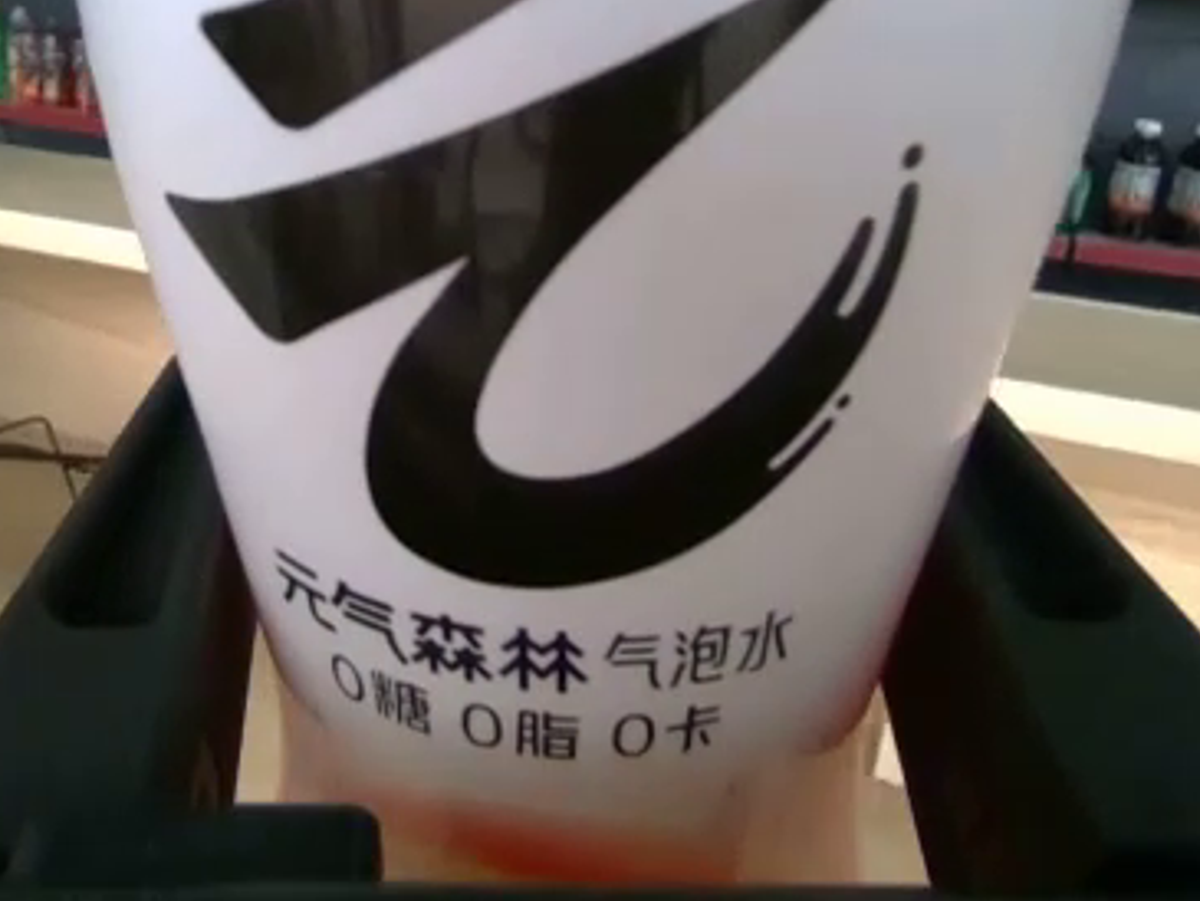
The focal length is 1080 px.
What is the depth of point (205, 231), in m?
0.065
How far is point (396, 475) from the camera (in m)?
0.068
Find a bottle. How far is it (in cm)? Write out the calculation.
Position in the image: (1139, 162)
Edge pixels: (1124, 238), (1146, 119)
Size in the image = sqrt((1146 - 1124)**2 + (238 - 119)**2) = 121 px
True size ~ 19.2 cm
Distance from the camera = focal length * true size / size in the image = 1080 * 19.2 / 121 = 171.4 cm
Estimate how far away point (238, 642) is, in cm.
9.1
